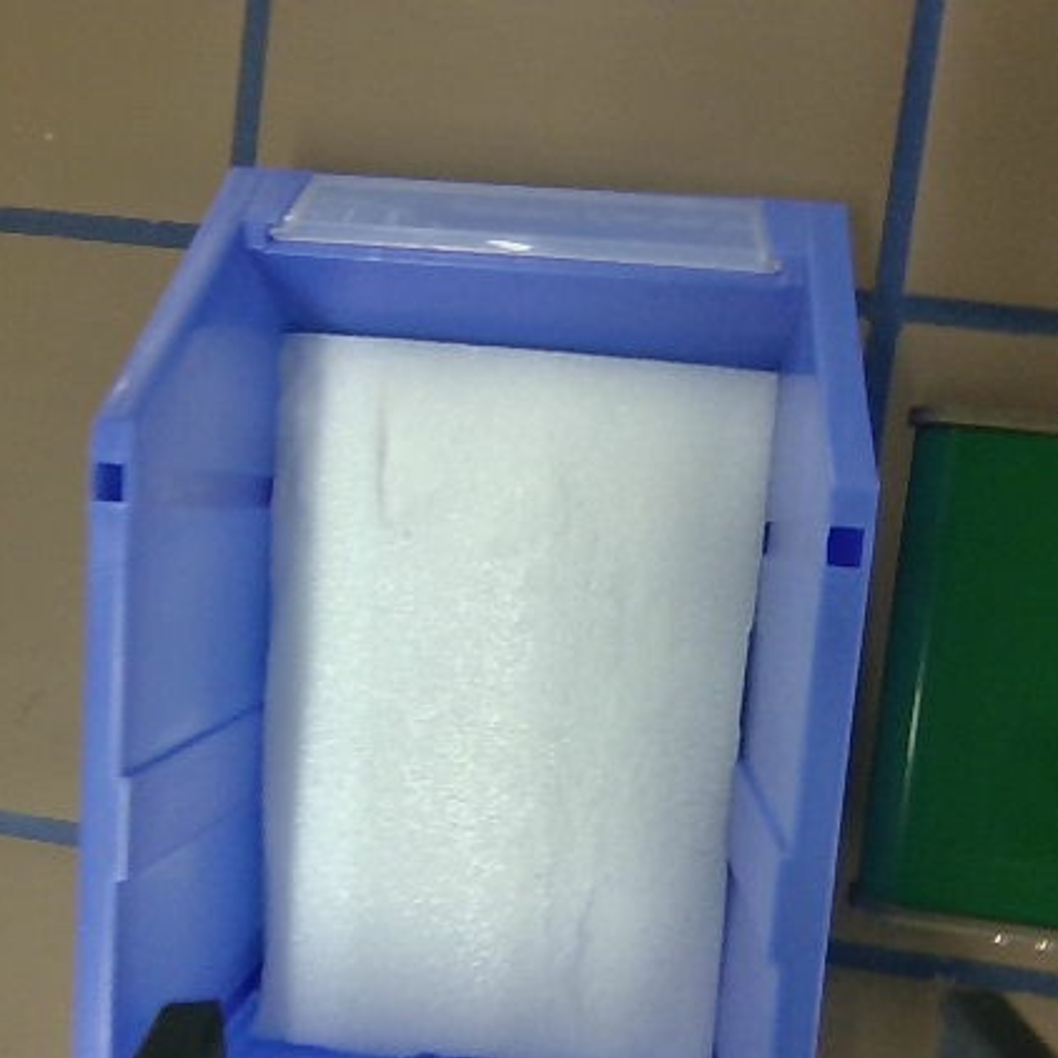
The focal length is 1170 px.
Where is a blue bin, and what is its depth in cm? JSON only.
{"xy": [650, 277], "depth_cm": 36.3}
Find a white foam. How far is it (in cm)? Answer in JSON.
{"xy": [520, 532], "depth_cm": 41.2}
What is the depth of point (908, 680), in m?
0.367
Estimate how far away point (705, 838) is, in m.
0.413
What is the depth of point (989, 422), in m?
0.355
